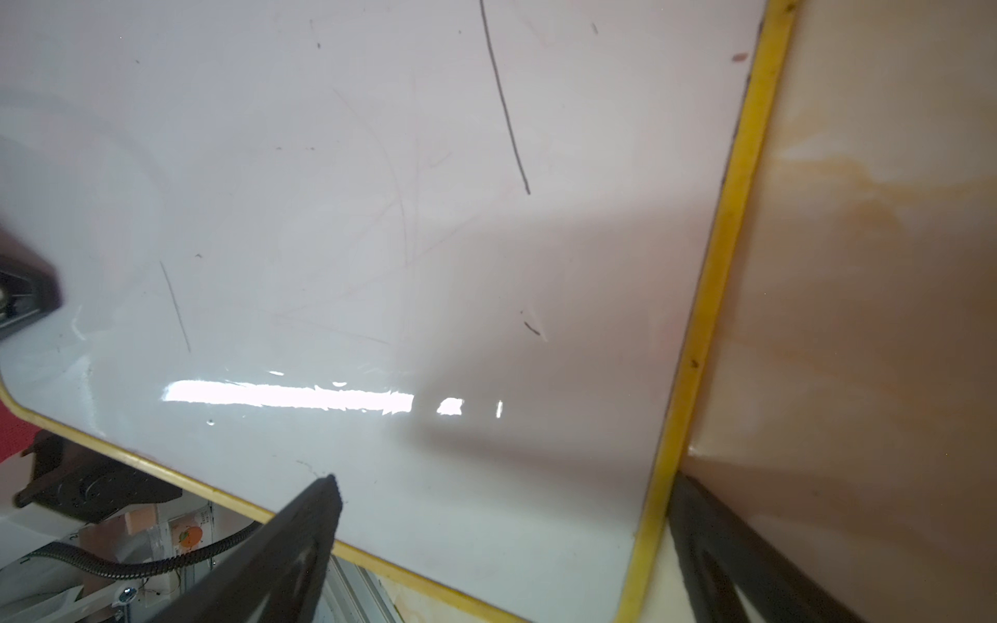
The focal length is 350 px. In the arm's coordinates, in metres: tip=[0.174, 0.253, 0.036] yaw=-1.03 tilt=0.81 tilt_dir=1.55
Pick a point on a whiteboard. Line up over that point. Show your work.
Whiteboard: at (334, 303)
Where the gripper would land: (545, 472)
Gap right in the picture ≈ -0.066 m
Gap up in the picture ≈ 0.049 m
Picture right, in the arm's axes = (cos(yaw), sin(yaw)) = (cos(-1.03), sin(-1.03)) = (0.515, -0.857)
Picture up, in the arm's axes = (-sin(yaw), cos(yaw)) = (0.857, 0.515)
Move = gap right × picture right + gap up × picture up = -0.066 × (0.515, -0.857) + 0.049 × (0.857, 0.515) = (0.008, 0.082) m
Goal = tip + move = (0.174, 0.253) + (0.008, 0.082) = (0.182, 0.335) m
Length of the move = √(0.008² + 0.082²) = 0.082 m
Already lined up (within 0.02 m)? 0.082 ≥ 0.02, so no
